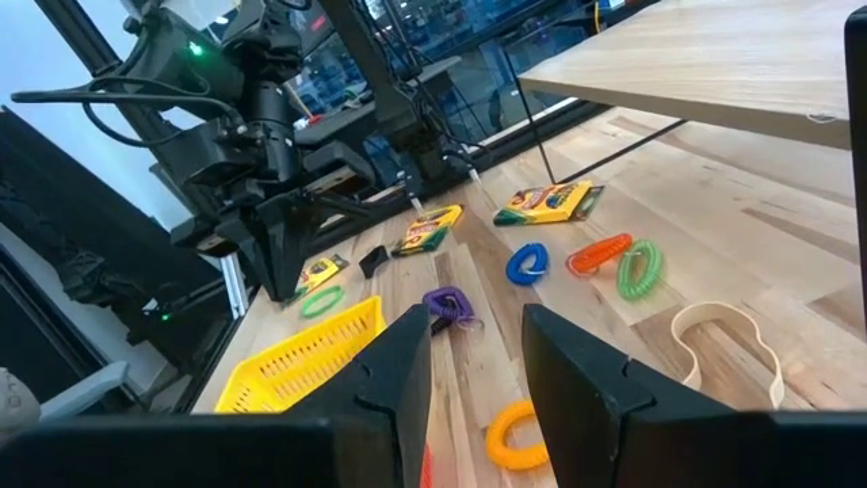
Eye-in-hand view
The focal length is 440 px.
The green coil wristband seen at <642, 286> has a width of 4.6cm.
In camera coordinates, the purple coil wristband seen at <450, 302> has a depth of 41.9cm.
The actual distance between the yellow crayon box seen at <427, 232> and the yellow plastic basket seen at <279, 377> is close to 26.9cm.
